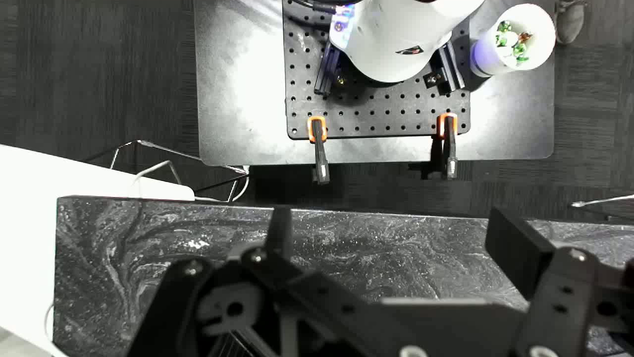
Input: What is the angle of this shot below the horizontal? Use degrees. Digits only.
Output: 86
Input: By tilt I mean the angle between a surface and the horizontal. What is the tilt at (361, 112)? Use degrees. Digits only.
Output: 3
